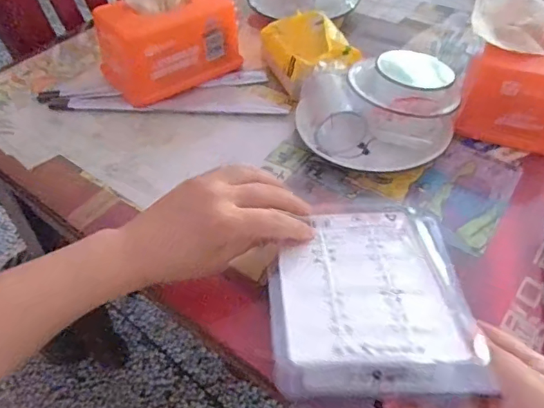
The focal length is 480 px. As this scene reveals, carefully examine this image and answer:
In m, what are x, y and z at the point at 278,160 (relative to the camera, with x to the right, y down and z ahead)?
(0.007, -0.047, 0.517)

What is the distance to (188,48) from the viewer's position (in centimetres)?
55.6

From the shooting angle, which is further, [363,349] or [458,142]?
[458,142]

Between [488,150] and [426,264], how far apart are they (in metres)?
0.208

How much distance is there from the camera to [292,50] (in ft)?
2.007

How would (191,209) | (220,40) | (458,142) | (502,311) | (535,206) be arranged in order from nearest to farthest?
1. (191,209)
2. (502,311)
3. (535,206)
4. (458,142)
5. (220,40)

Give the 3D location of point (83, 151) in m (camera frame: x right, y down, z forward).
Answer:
(-0.210, -0.059, 0.521)

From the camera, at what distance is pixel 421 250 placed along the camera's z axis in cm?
38.5

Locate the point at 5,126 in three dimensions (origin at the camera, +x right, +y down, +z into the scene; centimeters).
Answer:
(-31.7, -9.1, 54.8)

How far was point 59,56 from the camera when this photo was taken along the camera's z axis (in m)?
0.656

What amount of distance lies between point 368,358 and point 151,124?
367mm

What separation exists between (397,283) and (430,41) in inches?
16.66

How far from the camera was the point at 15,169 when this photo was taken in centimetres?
49.4

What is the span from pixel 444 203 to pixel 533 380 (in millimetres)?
211

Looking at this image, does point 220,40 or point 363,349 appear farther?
point 220,40

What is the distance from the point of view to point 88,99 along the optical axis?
0.579m

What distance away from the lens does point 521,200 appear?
1.550 ft

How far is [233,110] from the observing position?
0.574 m

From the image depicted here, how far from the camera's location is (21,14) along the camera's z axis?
0.746 m

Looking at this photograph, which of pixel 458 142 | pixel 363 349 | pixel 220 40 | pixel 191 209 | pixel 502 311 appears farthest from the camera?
pixel 220 40

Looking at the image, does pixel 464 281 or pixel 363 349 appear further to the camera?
pixel 464 281

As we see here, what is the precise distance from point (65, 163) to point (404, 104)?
1.163ft

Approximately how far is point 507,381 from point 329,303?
0.111m
